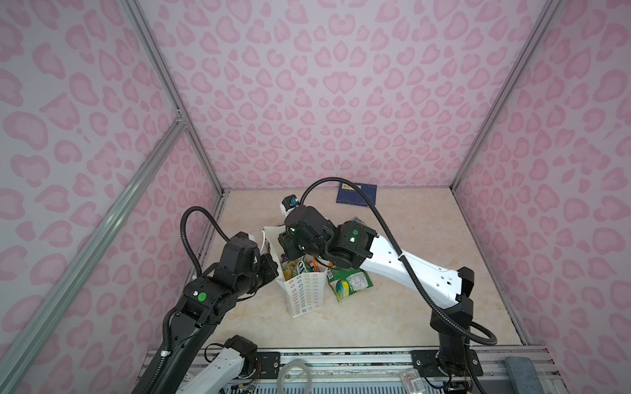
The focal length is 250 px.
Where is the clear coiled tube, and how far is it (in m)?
(301, 363), 0.708 m
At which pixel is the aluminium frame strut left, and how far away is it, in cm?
(177, 123), 90.2 cm
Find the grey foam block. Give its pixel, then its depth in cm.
(524, 378), 70.0 cm
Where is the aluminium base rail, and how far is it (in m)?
(371, 370), 0.743 m
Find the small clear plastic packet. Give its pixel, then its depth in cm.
(411, 381), 69.9 cm
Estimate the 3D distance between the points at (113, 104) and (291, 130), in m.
0.566
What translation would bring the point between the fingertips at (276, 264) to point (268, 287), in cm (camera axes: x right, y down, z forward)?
-0.5, 4.4, -6.8
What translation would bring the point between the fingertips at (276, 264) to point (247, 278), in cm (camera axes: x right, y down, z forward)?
-3.0, -0.7, -16.5
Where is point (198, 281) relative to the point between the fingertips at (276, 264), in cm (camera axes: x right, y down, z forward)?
-9.8, -2.4, -24.3
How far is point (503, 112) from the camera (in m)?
0.933
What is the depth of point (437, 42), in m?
0.800
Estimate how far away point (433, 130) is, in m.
1.027
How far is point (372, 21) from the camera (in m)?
0.760
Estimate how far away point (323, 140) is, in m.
1.058
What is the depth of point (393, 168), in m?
1.179
